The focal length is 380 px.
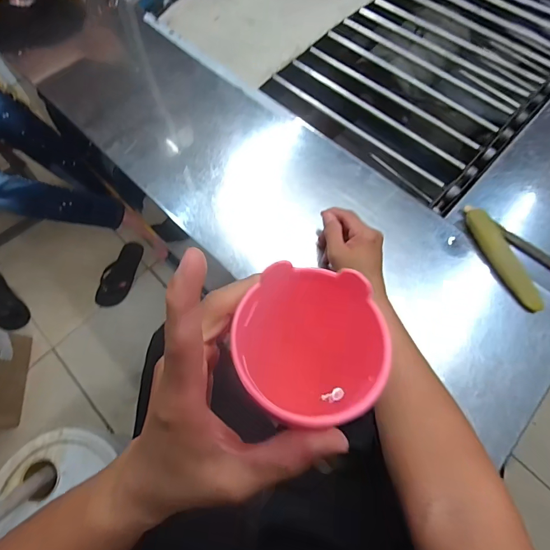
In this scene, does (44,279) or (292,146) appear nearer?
(292,146)

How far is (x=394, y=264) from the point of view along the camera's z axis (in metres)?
0.586

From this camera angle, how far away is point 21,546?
0.288 metres

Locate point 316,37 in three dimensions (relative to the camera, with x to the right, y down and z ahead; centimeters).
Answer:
(9.3, -53.9, 78.9)

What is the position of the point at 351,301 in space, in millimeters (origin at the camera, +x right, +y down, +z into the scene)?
(42, 13, 216)

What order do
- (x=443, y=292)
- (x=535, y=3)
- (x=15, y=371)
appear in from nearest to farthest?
(x=443, y=292), (x=535, y=3), (x=15, y=371)

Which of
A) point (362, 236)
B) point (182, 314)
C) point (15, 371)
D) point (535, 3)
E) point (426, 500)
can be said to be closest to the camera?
point (182, 314)

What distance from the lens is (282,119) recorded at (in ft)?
2.184

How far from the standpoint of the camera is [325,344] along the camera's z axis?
213 mm

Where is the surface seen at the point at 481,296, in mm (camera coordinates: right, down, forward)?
(285, 25, 553)

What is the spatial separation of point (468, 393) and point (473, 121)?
51.3cm

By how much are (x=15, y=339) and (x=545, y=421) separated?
1628 millimetres

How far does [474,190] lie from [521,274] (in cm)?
15.4

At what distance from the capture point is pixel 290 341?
214mm

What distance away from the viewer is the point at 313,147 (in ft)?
2.124

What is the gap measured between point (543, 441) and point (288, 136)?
118.8cm

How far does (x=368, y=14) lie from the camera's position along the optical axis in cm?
82.7

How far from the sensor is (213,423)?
21.8cm

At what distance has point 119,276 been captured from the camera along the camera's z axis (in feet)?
4.291

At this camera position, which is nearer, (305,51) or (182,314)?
(182,314)

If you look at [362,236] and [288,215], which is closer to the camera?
[362,236]

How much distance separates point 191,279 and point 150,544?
15.27 inches

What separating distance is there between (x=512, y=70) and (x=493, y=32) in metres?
0.126
